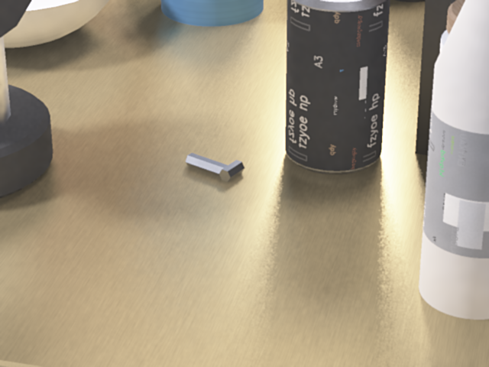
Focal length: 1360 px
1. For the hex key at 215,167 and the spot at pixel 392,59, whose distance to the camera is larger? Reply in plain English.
Probably the spot at pixel 392,59.
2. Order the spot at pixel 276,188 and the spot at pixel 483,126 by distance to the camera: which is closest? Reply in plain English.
I'd say the spot at pixel 483,126.
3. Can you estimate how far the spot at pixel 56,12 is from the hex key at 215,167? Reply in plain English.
It's about 22.1 centimeters.
